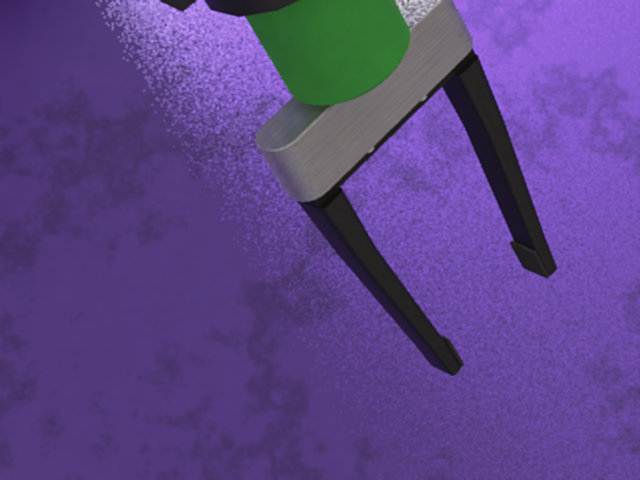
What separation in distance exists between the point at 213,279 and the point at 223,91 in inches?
4.81

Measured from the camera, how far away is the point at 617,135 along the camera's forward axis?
1511 mm

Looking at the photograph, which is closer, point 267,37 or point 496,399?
point 267,37

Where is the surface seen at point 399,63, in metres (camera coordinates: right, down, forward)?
(0.033, -0.074, 1.005)

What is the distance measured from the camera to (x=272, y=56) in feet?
3.28

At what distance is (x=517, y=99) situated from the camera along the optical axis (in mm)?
1516

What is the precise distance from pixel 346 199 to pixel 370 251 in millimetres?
31

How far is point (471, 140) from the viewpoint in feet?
3.57

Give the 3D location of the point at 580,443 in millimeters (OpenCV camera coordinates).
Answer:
(158, 124, 1461)

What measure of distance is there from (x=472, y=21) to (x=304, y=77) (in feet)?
1.79

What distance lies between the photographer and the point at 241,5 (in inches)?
37.82

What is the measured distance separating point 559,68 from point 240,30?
204mm

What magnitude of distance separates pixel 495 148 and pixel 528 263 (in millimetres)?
73

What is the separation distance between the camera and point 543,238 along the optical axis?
1.11 m

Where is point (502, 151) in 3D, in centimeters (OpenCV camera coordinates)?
(8.2, -4.0, 107.9)

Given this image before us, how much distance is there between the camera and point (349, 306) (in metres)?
1.48

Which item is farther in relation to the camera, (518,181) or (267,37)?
(518,181)

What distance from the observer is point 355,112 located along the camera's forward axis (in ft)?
3.34

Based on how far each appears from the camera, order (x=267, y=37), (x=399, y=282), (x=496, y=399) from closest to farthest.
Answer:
1. (x=267, y=37)
2. (x=399, y=282)
3. (x=496, y=399)

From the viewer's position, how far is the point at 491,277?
4.878 ft

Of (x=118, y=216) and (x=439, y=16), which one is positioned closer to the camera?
(x=439, y=16)

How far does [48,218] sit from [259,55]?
169mm

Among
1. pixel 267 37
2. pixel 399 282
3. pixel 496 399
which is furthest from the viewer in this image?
pixel 496 399
